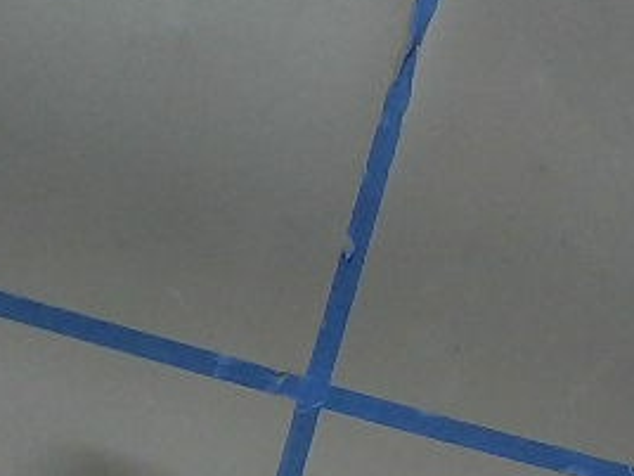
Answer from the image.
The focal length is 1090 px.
- estimated depth of the spot at (95, 129): 447 mm
- depth of the spot at (138, 181): 448 mm
- 3D dist the spot at (599, 264) to the spot at (138, 181): 194 mm
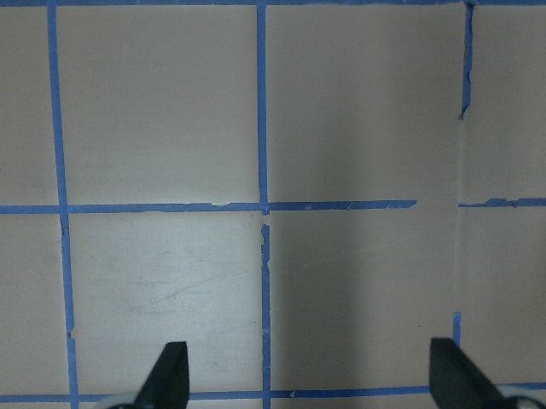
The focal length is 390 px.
- estimated depth of the spot at (496, 335): 504 mm
- depth of the spot at (508, 310): 501 mm
- 3D dist the spot at (508, 310) to the spot at (463, 364): 454 mm
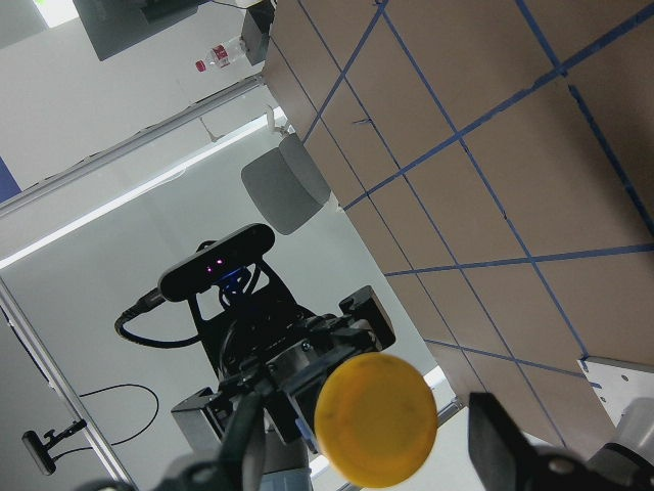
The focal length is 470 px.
- estimated depth of the spot at (527, 306): 879 mm
- depth of the spot at (300, 455): 396 mm
- 3D dist the spot at (527, 306) to the spot at (411, 187): 335 mm
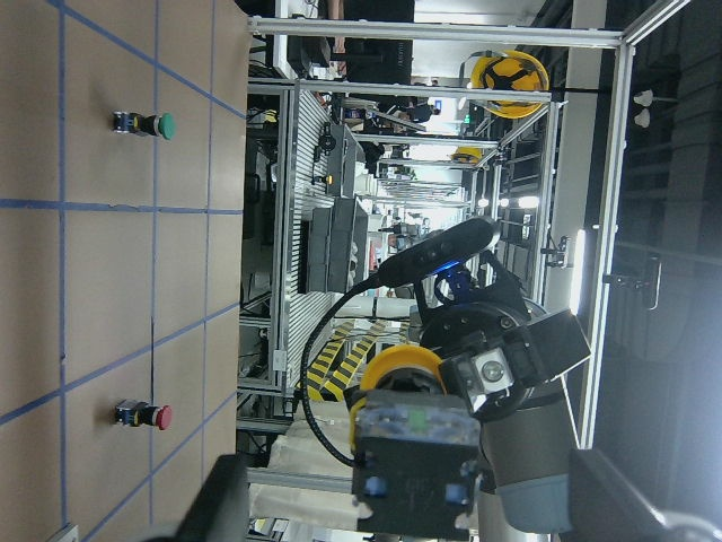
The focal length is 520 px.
- estimated depth of the spot at (475, 454): 244 mm
- depth of the spot at (53, 396): 606 mm
- 3D dist the spot at (53, 396) to the spot at (31, 232): 196 mm
